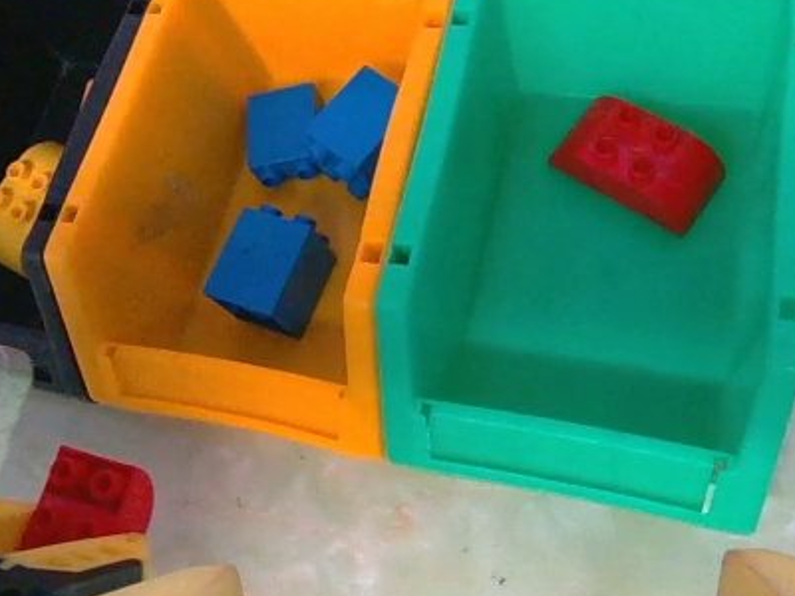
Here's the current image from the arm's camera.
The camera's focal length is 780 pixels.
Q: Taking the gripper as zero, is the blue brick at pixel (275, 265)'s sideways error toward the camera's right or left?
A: left
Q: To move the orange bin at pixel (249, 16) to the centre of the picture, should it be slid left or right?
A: right
